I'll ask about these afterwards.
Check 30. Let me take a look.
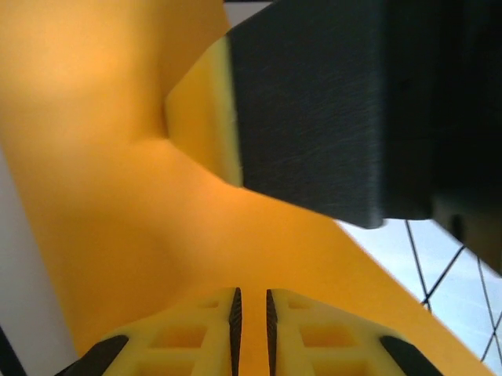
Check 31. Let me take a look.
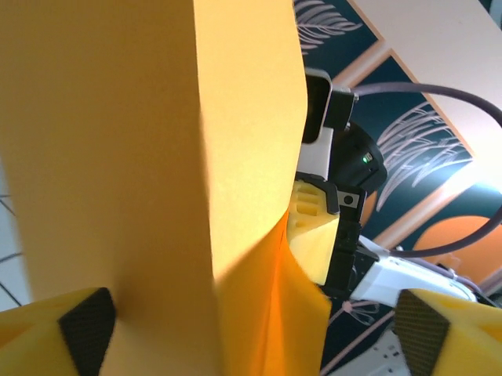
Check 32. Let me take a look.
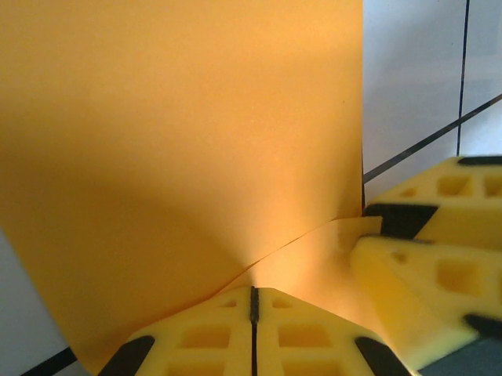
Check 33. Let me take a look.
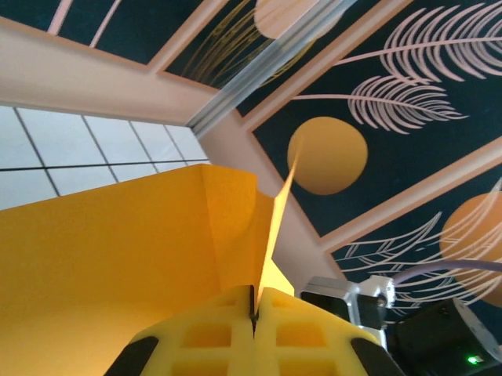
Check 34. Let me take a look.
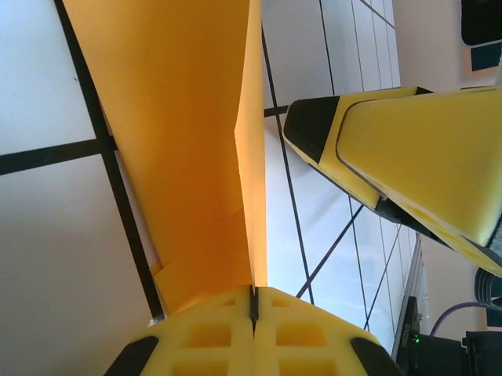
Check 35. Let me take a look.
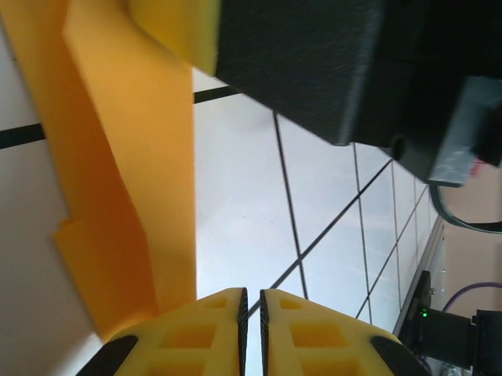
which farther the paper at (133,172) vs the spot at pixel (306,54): the paper at (133,172)
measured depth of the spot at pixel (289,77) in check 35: 6.6 centimetres
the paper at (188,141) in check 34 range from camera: 9.5 centimetres
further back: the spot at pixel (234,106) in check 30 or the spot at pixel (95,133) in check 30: the spot at pixel (95,133) in check 30
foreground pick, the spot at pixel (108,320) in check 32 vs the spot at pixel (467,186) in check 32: the spot at pixel (108,320) in check 32
